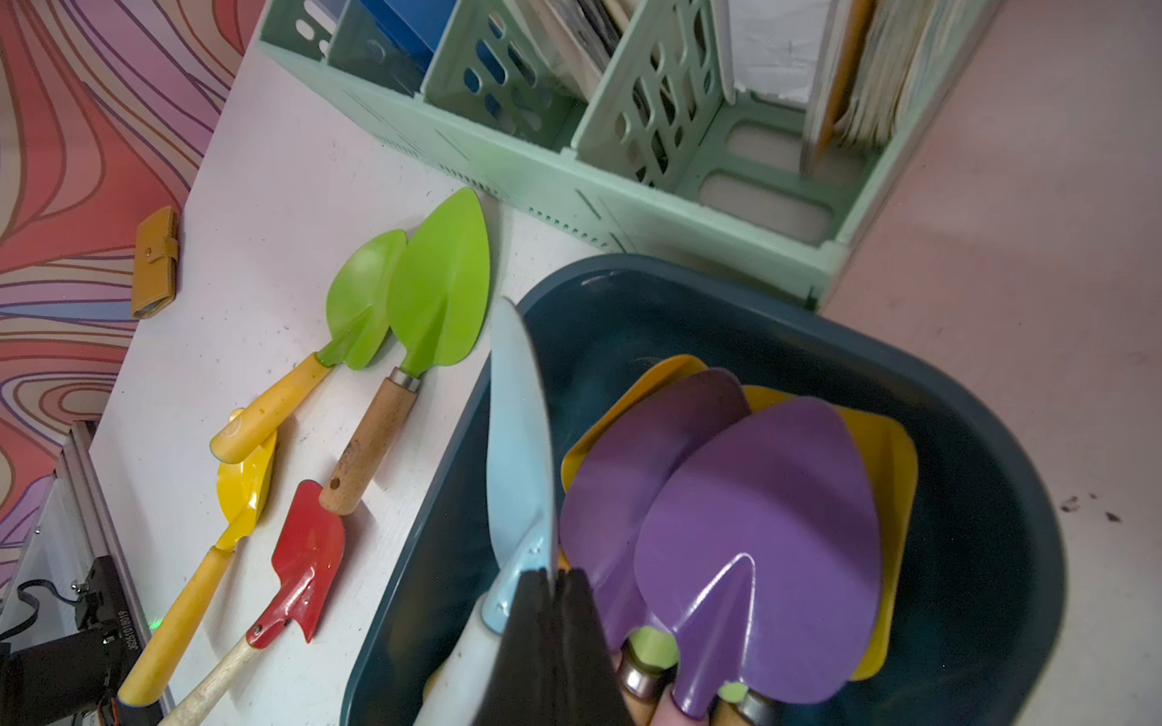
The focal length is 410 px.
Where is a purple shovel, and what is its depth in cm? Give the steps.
Position in the image: (756, 561)
Edge pixels: (645, 601), (878, 528)
Span in the image = √((878 − 645)² + (601 − 528)²) = 244 px
True span ≈ 8.2 cm
Depth = focal length × true span / span in the image = 410 × 8.2 / 244 = 13.8 cm
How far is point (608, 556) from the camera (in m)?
0.162
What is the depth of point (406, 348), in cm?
27.1
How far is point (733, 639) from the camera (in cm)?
14.0
